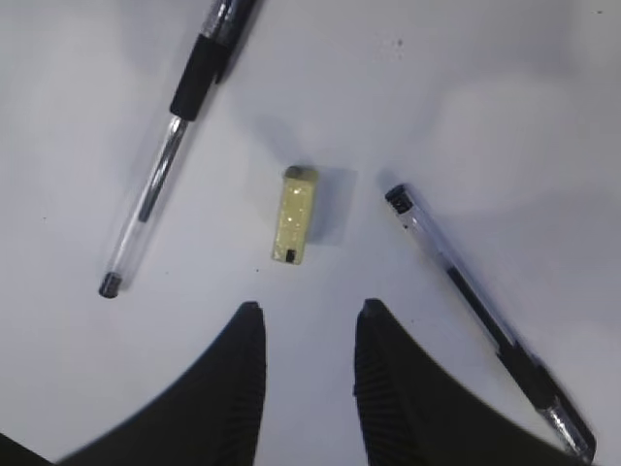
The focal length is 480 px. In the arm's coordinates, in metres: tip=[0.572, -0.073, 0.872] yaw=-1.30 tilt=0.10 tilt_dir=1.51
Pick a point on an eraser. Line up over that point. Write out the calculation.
Eraser: at (293, 228)
Spot straight below the gripper: (321, 207)
Offset right in the picture ~ -0.009 m
Offset up in the picture ~ -0.001 m
Picture right, in the arm's axes = (cos(yaw), sin(yaw)) = (cos(-1.30), sin(-1.30)) = (0.267, -0.964)
Picture up, in the arm's axes = (-sin(yaw), cos(yaw)) = (0.964, 0.267)
Move = offset right * picture right + offset up * picture up = -0.009 * (0.267, -0.964) + (-0.001) * (0.964, 0.267) = (-0.003, 0.008) m
New position = tip + move = (0.572, -0.073) + (-0.003, 0.008) = (0.569, -0.065) m
Length of the move = sqrt((-0.003)**2 + 0.008**2) = 0.009 m
Lined up to begin with (within 0.02 m)? 0.009 < 0.02, so yes
